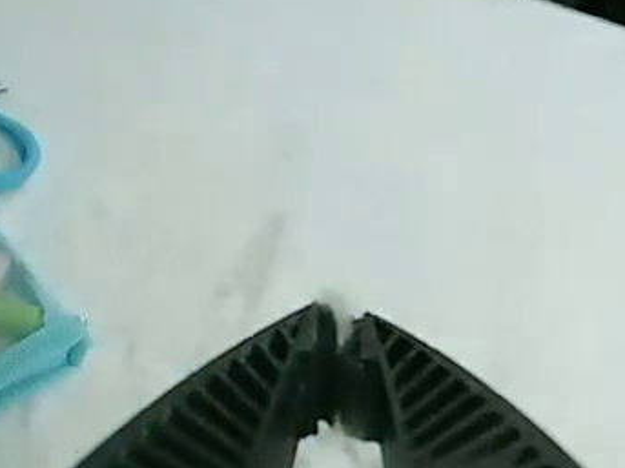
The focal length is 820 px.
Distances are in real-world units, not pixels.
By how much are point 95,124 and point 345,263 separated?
5.01 inches

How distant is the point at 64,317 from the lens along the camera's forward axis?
30.9 cm

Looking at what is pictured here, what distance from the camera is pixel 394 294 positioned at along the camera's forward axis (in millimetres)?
350

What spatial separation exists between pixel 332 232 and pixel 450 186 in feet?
0.229

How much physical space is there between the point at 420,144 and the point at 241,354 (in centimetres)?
29.7

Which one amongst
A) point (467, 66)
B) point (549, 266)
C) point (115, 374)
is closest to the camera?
point (115, 374)

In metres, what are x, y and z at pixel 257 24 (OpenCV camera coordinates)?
(-0.029, -0.111, 0.435)

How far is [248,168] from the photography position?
1.232 ft

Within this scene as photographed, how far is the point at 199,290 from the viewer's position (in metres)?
0.333

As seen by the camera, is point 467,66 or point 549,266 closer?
point 549,266

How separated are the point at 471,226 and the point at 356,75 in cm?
10.5

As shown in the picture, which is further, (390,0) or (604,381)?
(390,0)

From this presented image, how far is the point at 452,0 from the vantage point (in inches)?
19.03

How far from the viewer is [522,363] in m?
0.342

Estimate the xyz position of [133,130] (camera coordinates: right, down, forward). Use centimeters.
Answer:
(-8.0, -4.7, 37.7)

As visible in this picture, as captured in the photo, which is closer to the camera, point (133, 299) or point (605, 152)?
point (133, 299)

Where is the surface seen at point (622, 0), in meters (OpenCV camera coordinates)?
(0.676, -0.510, 1.736)

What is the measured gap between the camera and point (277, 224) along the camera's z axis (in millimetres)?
360

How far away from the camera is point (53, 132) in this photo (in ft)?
1.207

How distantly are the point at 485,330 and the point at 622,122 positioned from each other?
17.5 cm

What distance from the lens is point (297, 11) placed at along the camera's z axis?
0.448 metres

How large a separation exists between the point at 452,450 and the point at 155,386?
0.221 metres

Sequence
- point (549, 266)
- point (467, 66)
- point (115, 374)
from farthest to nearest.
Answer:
1. point (467, 66)
2. point (549, 266)
3. point (115, 374)
